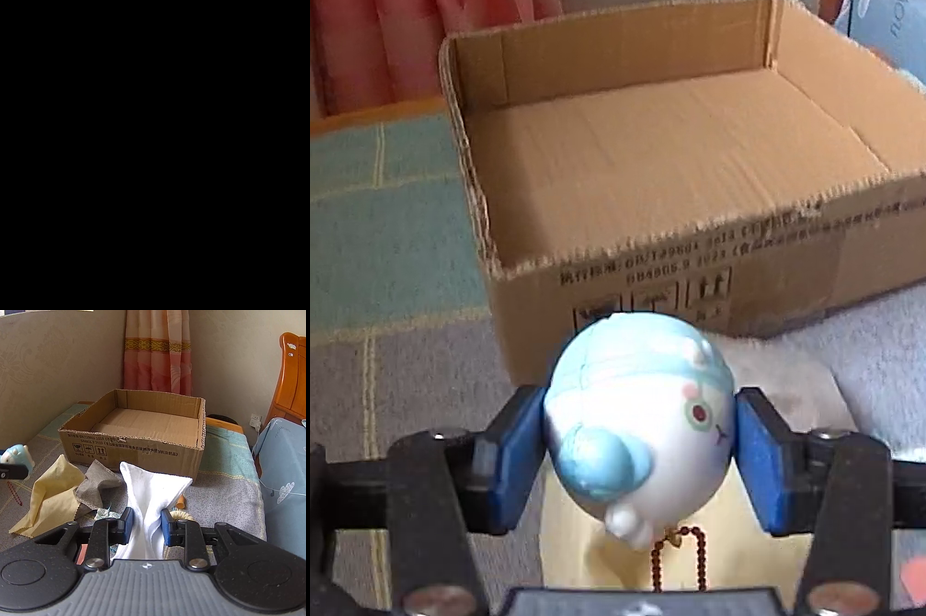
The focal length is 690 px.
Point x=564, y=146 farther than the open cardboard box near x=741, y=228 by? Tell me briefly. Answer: By about 15.3 cm.
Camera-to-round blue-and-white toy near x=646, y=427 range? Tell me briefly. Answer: It's 12.6 cm away.
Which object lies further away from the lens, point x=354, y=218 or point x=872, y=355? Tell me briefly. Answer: Point x=354, y=218 is more distant.
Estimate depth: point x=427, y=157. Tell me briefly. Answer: The camera is 43.7 cm from point x=427, y=157.
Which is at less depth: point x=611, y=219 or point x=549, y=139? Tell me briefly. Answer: Should be point x=611, y=219.
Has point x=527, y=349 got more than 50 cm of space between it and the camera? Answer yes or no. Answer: No
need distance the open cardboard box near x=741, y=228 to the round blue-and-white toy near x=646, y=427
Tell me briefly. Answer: approx 15.7 cm
